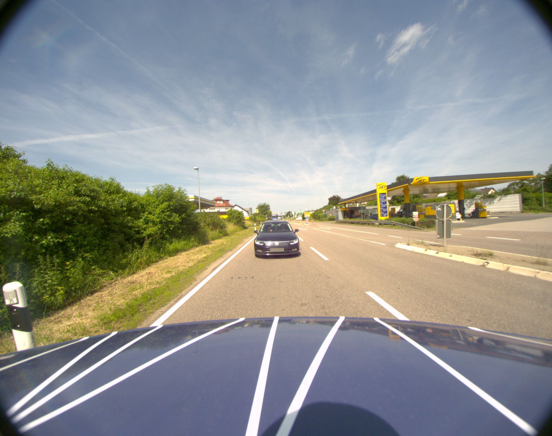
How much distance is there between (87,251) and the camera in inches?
241

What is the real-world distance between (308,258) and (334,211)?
5025cm

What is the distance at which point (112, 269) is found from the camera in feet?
21.0

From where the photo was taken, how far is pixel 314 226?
32.8m

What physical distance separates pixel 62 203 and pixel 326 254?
9.03 metres

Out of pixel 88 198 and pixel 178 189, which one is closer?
pixel 88 198

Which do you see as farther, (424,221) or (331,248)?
(424,221)

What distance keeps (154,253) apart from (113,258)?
196cm

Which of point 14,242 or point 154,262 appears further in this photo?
point 154,262

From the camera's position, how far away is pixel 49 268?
15.8 feet

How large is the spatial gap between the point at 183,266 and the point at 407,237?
565 inches

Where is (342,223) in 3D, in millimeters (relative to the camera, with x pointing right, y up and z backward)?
(12386, -656, -36863)

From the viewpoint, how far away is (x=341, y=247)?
33.8 ft

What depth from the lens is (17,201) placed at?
4645 mm

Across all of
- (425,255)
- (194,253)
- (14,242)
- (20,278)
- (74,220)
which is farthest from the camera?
(194,253)

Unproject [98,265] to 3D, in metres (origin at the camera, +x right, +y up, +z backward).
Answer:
(-5.70, -1.44, -6.21)

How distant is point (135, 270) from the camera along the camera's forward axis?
274 inches

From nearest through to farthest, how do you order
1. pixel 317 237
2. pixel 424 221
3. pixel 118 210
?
pixel 118 210 → pixel 317 237 → pixel 424 221

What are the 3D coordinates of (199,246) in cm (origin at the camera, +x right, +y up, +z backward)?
(-516, -173, -1297)

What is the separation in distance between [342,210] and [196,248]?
45933 mm

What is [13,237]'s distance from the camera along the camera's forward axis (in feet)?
13.3

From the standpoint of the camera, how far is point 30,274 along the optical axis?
455 centimetres

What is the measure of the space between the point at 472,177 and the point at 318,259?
99.9ft
